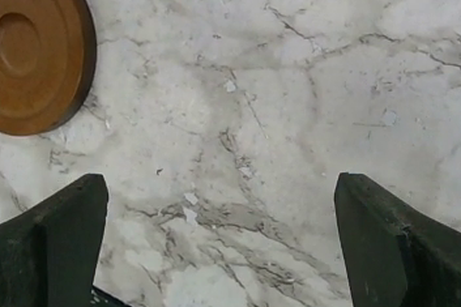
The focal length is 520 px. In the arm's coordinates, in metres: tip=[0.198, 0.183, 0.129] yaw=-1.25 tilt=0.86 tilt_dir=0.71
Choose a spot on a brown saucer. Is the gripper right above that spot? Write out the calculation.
Brown saucer: at (22, 35)
Where the gripper would land: (320, 134)
Offset right in the image ≈ -0.183 m
Offset up in the image ≈ 0.053 m
Image right, in the arm's axes = (cos(yaw), sin(yaw)) = (cos(-1.25), sin(-1.25)) = (0.315, -0.949)
Image up, in the arm's axes = (-sin(yaw), cos(yaw)) = (0.949, 0.315)
Move = offset right * image right + offset up * image up = -0.183 * (0.315, -0.949) + 0.053 * (0.949, 0.315) = (-0.007, 0.190) m
New position = tip + move = (0.198, 0.183) + (-0.007, 0.190) = (0.191, 0.373) m
Length of the move = sqrt((-0.007)^2 + 0.190^2) = 0.190 m
Lined up (within 0.02 m)? 0.190 >= 0.02, so no
